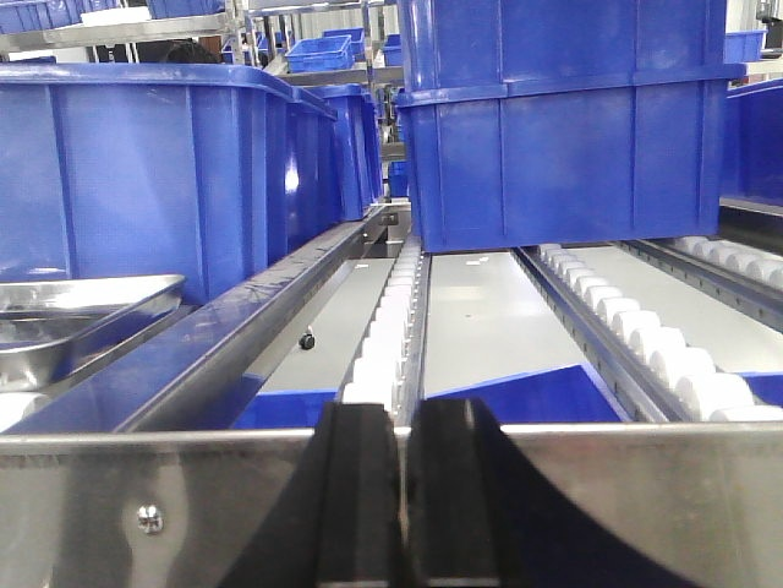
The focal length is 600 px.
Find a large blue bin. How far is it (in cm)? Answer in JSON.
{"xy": [460, 43], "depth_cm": 63.9}
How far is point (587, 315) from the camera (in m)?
0.440
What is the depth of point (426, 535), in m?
0.075
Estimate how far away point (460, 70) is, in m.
0.646
